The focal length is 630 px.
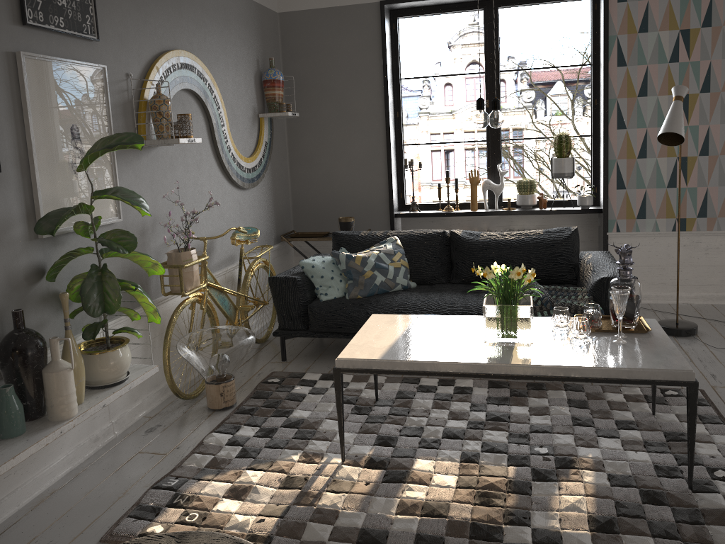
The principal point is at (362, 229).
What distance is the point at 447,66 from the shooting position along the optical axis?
35.3 meters

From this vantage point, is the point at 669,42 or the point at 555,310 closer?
the point at 555,310

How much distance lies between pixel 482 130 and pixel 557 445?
3370 cm

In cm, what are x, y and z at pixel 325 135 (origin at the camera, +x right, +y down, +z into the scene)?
(-34, -84, 565)

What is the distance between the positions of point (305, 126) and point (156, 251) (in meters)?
2.38

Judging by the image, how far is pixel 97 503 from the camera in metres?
2.62

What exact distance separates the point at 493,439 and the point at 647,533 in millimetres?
850

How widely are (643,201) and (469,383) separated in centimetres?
249

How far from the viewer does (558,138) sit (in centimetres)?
517

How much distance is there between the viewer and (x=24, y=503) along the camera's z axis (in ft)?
8.64

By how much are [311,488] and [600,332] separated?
1.47 metres

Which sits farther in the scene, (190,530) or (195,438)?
(195,438)

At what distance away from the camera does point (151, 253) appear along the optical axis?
3.62m

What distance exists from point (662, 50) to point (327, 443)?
3.98 meters

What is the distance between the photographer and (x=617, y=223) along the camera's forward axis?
17.0 ft

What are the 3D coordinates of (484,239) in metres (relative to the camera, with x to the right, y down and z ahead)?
(0.85, 0.07, 4.37)

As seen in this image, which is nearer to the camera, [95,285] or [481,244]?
[95,285]

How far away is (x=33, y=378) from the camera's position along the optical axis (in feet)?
8.21

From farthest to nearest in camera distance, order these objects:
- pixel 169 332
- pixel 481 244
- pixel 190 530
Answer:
1. pixel 481 244
2. pixel 169 332
3. pixel 190 530

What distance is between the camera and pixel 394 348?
2835mm

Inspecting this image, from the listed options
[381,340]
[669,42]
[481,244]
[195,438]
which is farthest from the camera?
[669,42]

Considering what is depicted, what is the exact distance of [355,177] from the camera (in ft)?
18.5

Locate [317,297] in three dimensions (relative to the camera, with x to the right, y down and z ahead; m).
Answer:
(-0.31, 0.47, 4.30)
